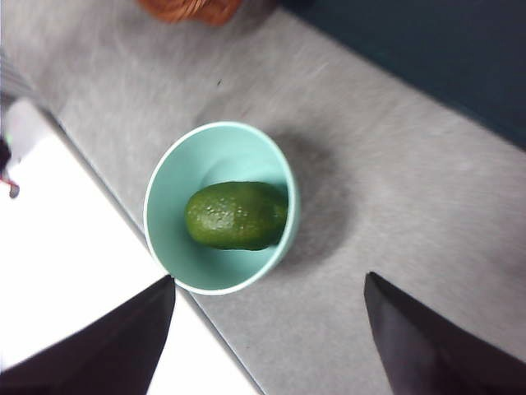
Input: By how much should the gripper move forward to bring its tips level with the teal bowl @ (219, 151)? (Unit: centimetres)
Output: 18.2 centimetres.
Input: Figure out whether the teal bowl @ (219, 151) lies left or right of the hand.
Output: Left.
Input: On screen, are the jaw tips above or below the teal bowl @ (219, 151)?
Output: Below.
